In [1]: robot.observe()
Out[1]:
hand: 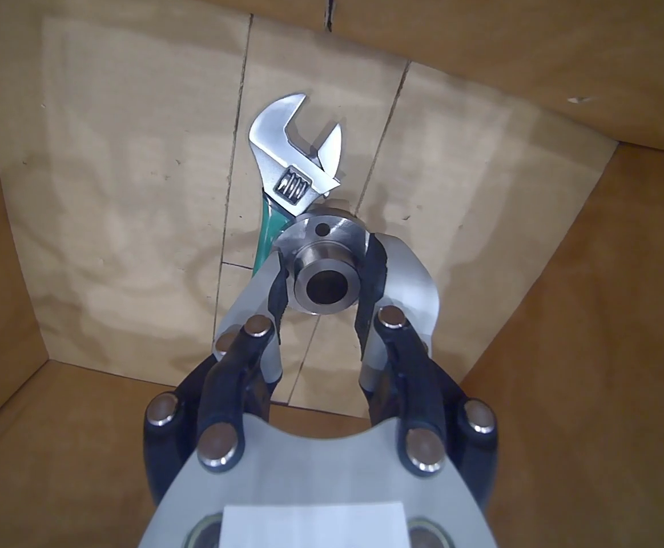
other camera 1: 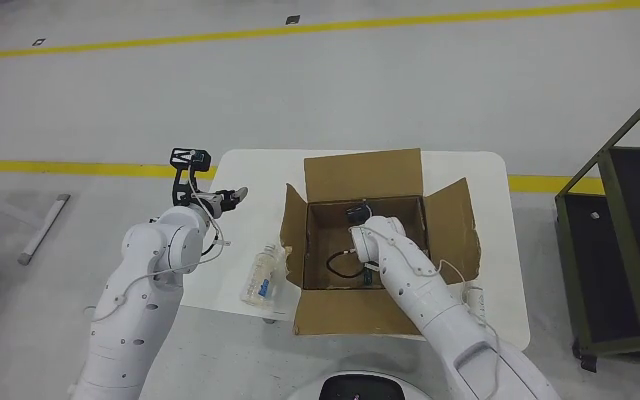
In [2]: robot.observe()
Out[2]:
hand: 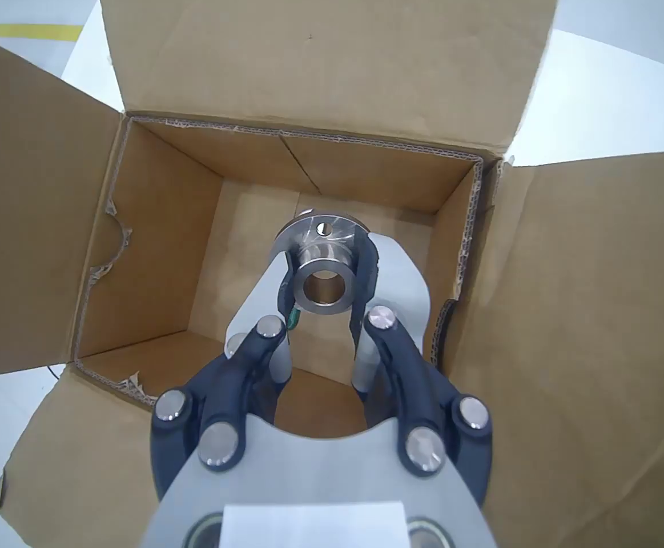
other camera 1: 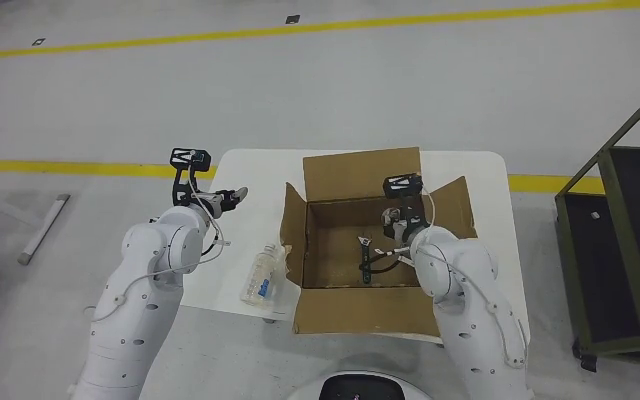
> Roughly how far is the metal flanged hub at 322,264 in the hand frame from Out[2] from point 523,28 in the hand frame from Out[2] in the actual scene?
It's about 15.6 cm.
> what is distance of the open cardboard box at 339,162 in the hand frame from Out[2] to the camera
21.2 cm from the camera.
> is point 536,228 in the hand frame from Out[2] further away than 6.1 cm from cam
Yep
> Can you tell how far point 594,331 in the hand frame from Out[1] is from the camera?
About 11.7 cm.
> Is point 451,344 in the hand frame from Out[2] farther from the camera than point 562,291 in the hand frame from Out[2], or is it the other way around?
That's point 451,344 in the hand frame from Out[2].
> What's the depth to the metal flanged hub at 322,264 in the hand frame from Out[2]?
The camera is 12.6 cm from the metal flanged hub at 322,264 in the hand frame from Out[2].
